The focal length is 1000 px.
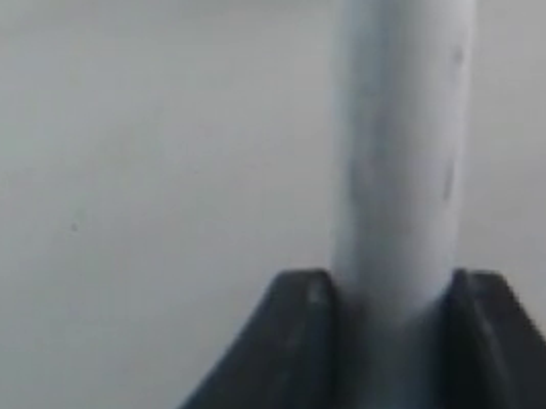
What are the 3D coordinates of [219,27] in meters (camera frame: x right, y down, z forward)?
(-0.020, -0.064, 0.366)

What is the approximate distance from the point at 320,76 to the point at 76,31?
0.09 metres

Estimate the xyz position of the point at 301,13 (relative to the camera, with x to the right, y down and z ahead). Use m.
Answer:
(0.010, -0.069, 0.363)

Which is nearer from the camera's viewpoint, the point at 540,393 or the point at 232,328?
the point at 540,393

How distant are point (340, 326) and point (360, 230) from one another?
0.01m

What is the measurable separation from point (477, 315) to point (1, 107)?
298 mm

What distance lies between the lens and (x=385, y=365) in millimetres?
127

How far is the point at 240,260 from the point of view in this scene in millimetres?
373

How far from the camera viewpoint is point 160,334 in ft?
1.24

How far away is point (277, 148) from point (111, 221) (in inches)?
2.54

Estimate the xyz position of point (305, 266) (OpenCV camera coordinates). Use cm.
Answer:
(1.2, 2.2, 37.1)

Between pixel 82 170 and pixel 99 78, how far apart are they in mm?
33

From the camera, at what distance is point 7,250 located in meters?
0.38

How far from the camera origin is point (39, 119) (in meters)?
0.37

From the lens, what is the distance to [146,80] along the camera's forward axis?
1.212ft

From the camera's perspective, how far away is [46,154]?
1.227ft

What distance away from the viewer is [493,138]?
36.1cm

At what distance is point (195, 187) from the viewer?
372mm
